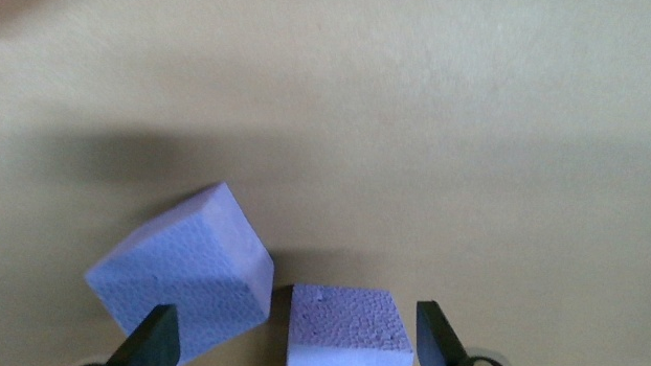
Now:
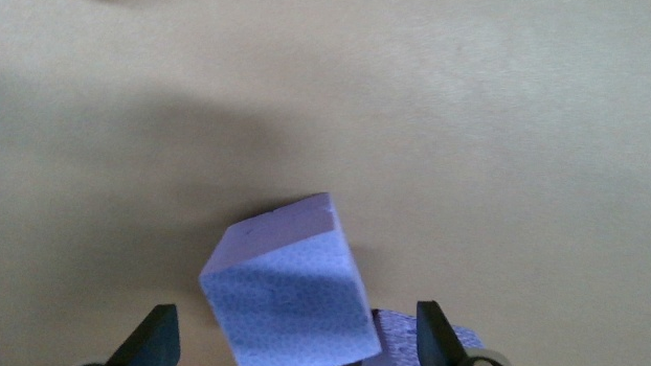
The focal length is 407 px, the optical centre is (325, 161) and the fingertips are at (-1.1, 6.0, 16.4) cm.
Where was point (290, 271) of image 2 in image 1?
[166, 255]
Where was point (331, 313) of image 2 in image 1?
[211, 288]
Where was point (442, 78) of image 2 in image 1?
[309, 57]
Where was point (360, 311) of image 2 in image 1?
[238, 282]
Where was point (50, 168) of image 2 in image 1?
out of view
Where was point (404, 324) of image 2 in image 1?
[316, 294]
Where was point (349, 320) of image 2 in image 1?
[229, 293]
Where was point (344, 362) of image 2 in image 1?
[236, 334]
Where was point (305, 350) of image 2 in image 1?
[195, 328]
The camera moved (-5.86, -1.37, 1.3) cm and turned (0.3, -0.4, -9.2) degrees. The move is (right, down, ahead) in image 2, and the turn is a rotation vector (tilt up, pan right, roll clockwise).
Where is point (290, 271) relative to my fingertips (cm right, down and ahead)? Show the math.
Same point in image 1: (166, 255)
Lens distortion: small
With the camera's turn undone = (166, 255) rotated by (-0.3, 0.4, 9.2) degrees = (156, 231)
Parallax in x = 156 - 290 = -134 px
Pixels from centre = 156 - 325 = -169 px
Depth = (focal length * move right - pixels from centre * move ahead) / parallax = (407 * (-5.86) - (-169) * 1.3) / (-134) = (-2385.02 - (-219.7)) / (-134) = -2165.32 / (-134) = 16.2 cm
Right of the camera = (x - centre x) * depth / focal length = (290 - 325) * 16.2 / 407 = -1.4 cm
Down from the camera = (y - centre y) * depth / focal length = (271 - 161) * 16.2 / 407 = 4.4 cm
Offset = (right, down, depth) - fingertips = (-1.4, 4.4, 16.2) - (-1.1, 6.0, 16.4) = (-0.3, -1.6, -0.2) cm
Would closing now pinch that exact spot? maybe
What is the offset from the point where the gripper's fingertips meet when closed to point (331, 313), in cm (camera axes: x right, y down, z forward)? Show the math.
Same point in image 1: (211, 288)
Lens distortion: small
With the camera's turn undone = (211, 288) rotated by (-0.3, 0.4, 9.2) degrees = (195, 270)
Parallax in x = 195 - 331 = -136 px
Pixels from centre = 195 - 325 = -130 px
Depth = (focal length * move right - pixels from centre * move ahead) / parallax = (407 * (-5.86) - (-130) * 1.3) / (-136) = (-2385.02 - (-169)) / (-136) = -2216.02 / (-136) = 16.3 cm
Right of the camera = (x - centre x) * depth / focal length = (331 - 325) * 16.3 / 407 = 0.2 cm
Down from the camera = (y - centre y) * depth / focal length = (313 - 161) * 16.3 / 407 = 6.1 cm
Offset = (right, down, depth) - fingertips = (0.2, 6.1, 16.3) - (-1.1, 6.0, 16.4) = (1.3, 0.1, -0.1) cm
Would closing now pinch that exact spot? yes
